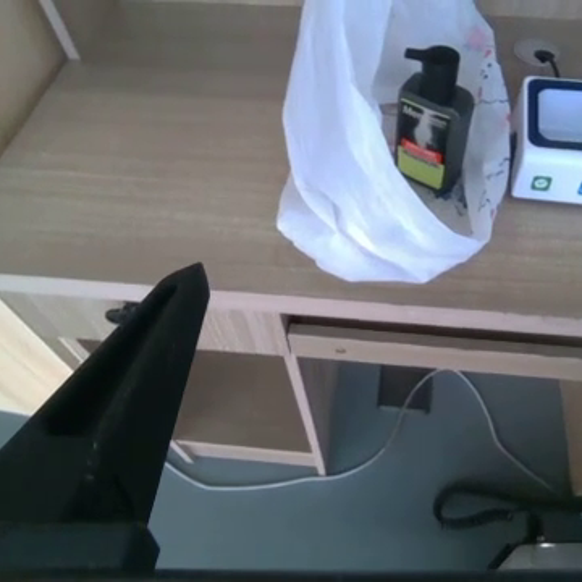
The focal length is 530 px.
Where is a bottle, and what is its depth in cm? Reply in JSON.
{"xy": [435, 104], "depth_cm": 44.4}
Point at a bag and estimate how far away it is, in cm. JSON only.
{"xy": [382, 233], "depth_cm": 39.4}
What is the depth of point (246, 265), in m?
0.467
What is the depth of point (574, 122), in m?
0.491
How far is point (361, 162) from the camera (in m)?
0.371
